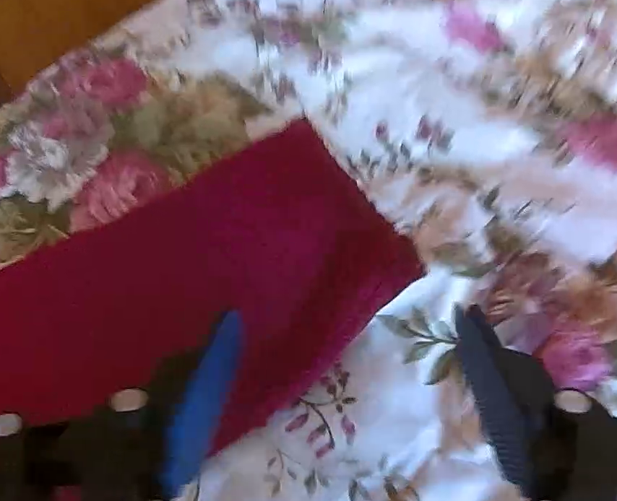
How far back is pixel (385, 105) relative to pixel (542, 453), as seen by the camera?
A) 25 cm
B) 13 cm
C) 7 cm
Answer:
B
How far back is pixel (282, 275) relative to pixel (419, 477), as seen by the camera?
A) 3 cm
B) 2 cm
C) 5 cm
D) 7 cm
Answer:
C
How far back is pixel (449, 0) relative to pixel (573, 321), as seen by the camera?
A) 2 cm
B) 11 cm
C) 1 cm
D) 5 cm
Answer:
B
